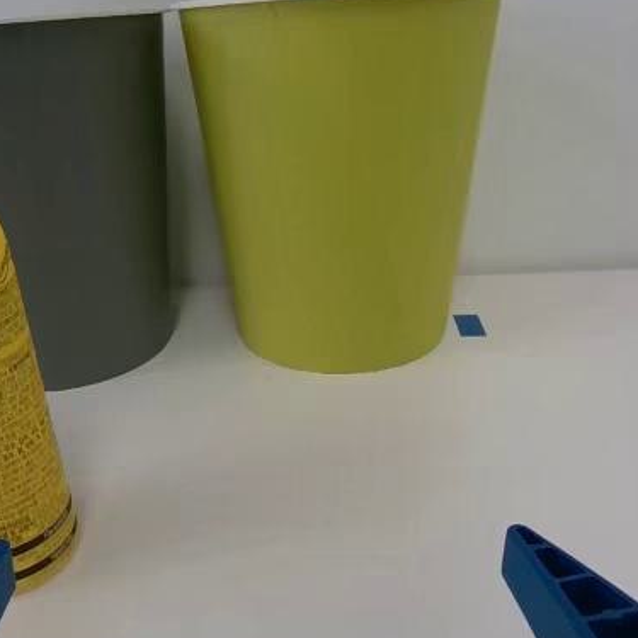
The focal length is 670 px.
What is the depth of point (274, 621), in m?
0.273
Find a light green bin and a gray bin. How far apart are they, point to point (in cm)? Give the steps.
Light green bin: pixel (339, 165), depth ≈ 37.5 cm
Gray bin: pixel (74, 143), depth ≈ 37.9 cm
Offset in the image plane ≈ 15.1 cm
Depth offset = 37.9 - 37.5 = 0.4 cm
Distance = √(offset in the image plane² + depth offset²) = √(15.1² + 0.4²) = 15.1 cm
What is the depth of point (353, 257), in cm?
40.5
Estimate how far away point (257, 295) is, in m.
0.449
